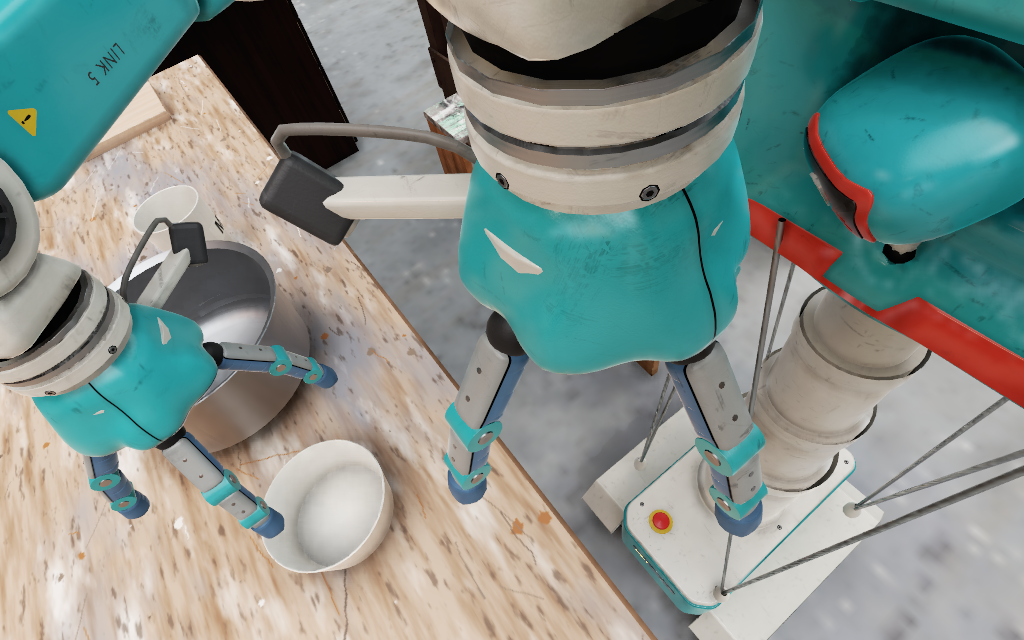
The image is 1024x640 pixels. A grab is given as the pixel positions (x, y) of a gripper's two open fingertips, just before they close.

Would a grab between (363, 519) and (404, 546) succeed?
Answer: Yes

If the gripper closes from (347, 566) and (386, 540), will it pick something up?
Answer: No

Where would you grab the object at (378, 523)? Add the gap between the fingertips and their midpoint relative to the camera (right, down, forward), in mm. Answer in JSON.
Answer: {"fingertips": [[364, 527], [398, 545]], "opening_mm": 39, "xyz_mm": [-123, 203, 476]}

